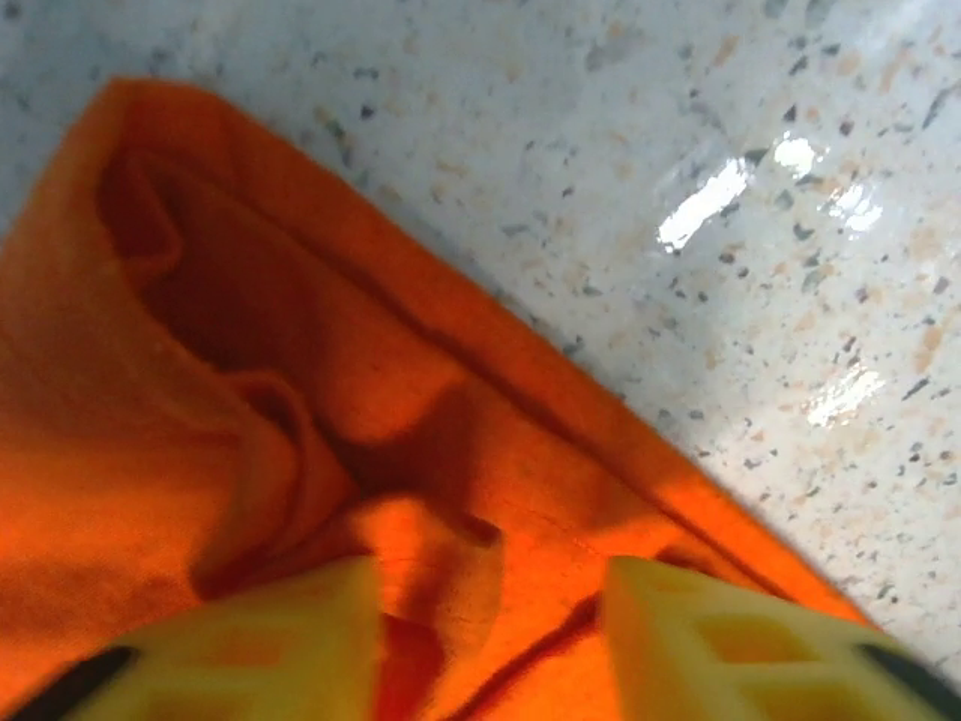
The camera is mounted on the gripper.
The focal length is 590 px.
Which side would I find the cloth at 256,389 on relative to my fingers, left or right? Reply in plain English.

Measured against the claw, the cloth at 256,389 lies left.

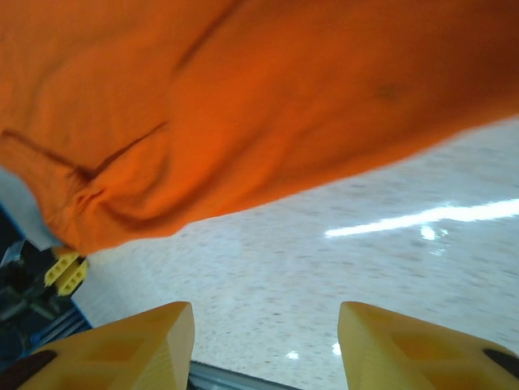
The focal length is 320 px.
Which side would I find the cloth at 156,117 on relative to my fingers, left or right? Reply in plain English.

Measured against the claw, the cloth at 156,117 lies left.

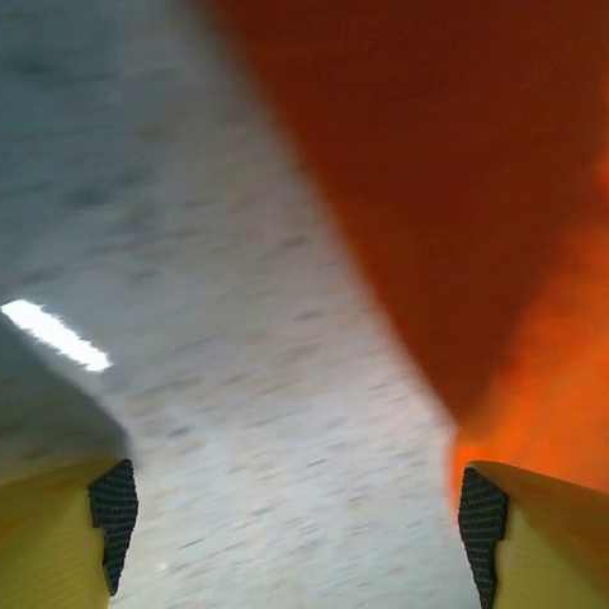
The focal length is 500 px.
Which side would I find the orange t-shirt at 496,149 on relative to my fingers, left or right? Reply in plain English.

Measured against the claw, the orange t-shirt at 496,149 lies right.

